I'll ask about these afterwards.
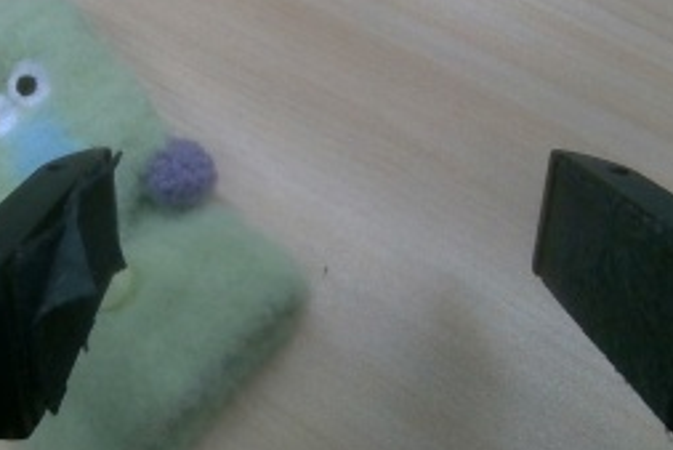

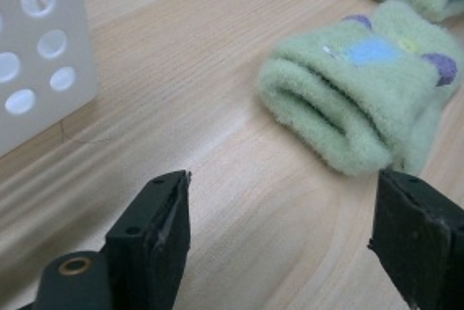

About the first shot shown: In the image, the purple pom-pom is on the left.
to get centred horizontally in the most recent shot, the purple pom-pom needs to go left.
